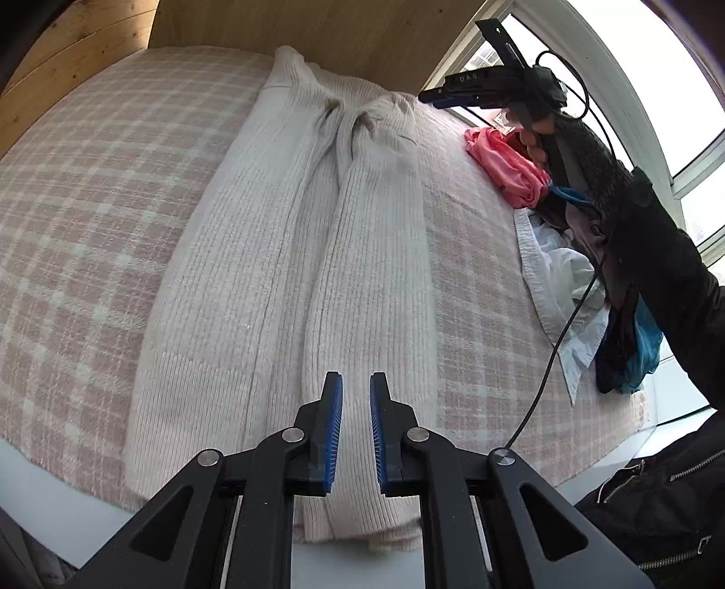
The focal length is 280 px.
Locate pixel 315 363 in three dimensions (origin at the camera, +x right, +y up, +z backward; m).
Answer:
(-0.027, -0.034, -0.166)

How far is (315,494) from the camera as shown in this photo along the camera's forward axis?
6.4 cm

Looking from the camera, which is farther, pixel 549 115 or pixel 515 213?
pixel 515 213

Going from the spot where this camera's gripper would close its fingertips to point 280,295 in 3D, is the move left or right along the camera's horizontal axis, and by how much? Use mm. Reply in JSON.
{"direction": "left", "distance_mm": 46}

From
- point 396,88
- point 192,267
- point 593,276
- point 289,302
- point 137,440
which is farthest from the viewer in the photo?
point 396,88

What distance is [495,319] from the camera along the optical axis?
272 millimetres

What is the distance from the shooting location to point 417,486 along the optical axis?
0.07 metres

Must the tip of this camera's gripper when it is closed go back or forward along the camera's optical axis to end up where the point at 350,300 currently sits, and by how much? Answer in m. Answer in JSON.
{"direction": "forward", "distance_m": 0.064}

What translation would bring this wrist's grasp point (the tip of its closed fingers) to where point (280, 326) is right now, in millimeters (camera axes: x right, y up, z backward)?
(-49, 23, -38)

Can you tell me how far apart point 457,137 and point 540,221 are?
23.0 centimetres

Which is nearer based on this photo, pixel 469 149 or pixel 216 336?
pixel 216 336

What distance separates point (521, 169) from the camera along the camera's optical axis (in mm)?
403

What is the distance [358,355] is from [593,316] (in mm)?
417

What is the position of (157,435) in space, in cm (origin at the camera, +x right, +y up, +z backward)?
(-9.9, -6.2, -9.9)

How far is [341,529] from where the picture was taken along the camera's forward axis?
5.19 inches

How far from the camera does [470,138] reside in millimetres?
460

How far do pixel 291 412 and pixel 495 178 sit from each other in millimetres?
491

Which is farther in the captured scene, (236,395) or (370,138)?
(370,138)

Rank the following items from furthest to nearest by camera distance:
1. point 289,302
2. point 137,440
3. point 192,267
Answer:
1. point 289,302
2. point 192,267
3. point 137,440

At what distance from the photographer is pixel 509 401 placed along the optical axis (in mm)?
238

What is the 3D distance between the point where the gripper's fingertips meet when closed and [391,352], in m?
0.06

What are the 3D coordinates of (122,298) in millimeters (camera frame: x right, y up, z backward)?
(-153, 6, -131)

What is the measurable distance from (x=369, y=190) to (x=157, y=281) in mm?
195

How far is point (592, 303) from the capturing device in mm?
330

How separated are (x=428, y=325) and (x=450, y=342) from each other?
36 mm

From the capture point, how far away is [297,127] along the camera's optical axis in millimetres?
223

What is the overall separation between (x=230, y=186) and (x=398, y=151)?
0.22 m
